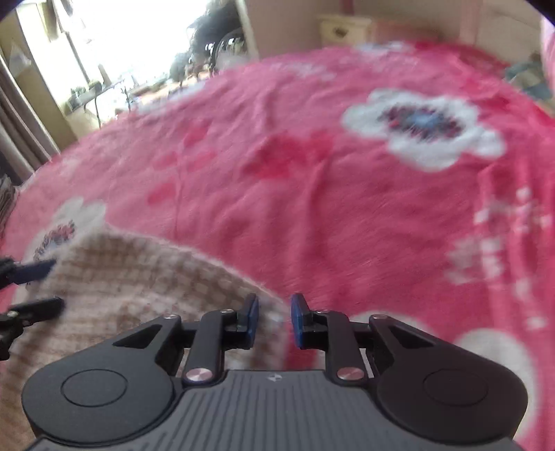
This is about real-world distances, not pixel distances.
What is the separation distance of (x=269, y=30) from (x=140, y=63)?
2084 millimetres

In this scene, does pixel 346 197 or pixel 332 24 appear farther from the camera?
pixel 332 24

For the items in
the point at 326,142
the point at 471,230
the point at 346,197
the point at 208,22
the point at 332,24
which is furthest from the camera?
the point at 208,22

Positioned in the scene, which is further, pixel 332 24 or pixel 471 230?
pixel 332 24

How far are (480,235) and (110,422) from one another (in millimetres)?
261

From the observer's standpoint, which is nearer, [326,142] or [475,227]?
[475,227]

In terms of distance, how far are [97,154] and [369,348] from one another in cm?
64.1

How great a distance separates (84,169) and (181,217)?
1.309 feet

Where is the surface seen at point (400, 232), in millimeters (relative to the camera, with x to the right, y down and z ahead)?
(105, -6, 204)

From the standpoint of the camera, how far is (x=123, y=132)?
19.84 inches

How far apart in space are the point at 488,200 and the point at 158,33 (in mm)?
3356

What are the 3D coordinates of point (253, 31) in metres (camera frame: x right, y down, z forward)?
(-0.141, -1.228, 1.155)

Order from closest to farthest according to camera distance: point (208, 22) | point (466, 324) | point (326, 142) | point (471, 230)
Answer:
point (466, 324) < point (471, 230) < point (326, 142) < point (208, 22)

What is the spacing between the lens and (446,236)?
0.189 meters

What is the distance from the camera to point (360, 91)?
38.2 cm

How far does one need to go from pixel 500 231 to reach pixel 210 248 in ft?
0.900

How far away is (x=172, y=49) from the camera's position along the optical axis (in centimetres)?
222.9

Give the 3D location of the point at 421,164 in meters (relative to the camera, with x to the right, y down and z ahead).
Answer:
(0.159, -0.083, 0.245)

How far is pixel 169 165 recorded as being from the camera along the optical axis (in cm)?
36.0

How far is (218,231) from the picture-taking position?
24.7 centimetres

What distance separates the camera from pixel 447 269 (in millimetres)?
173

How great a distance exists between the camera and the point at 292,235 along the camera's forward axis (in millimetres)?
227

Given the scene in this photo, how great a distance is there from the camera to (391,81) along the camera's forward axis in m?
0.393
